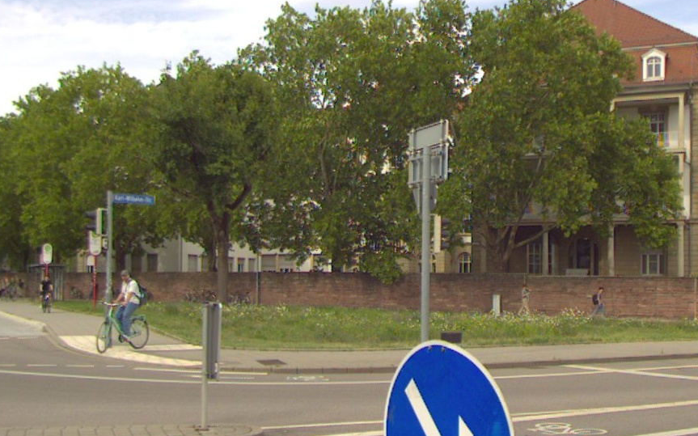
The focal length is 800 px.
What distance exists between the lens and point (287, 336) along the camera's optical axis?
19387 millimetres

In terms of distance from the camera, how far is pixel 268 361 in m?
15.9

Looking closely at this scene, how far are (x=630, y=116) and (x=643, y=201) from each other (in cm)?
812

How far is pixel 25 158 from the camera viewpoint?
61667 mm

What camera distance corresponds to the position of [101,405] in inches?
388

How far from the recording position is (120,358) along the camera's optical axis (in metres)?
15.7

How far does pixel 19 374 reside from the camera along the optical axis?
502 inches

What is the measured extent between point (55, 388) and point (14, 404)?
4.92ft

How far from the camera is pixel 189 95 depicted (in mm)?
32136

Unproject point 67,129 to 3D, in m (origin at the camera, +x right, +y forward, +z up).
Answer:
(-22.16, 64.58, 6.68)

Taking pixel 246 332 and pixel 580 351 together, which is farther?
pixel 246 332

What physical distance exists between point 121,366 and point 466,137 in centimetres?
3108

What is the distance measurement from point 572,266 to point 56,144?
38605 mm

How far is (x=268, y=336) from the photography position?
19381 mm

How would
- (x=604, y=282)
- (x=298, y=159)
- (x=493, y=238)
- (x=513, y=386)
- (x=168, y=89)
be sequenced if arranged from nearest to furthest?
(x=513, y=386) → (x=168, y=89) → (x=604, y=282) → (x=493, y=238) → (x=298, y=159)

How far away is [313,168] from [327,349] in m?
35.5

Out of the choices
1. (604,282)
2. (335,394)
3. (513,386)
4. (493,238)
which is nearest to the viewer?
(335,394)

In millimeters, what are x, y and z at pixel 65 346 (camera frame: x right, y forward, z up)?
(-6009, 17051, -2639)

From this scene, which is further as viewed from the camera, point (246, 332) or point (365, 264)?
point (365, 264)

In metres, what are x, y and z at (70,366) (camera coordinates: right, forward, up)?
(-4.91, 14.21, -2.54)

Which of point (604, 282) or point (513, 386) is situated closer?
point (513, 386)

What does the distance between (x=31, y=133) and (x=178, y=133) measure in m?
37.3

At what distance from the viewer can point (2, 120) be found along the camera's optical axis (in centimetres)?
7595
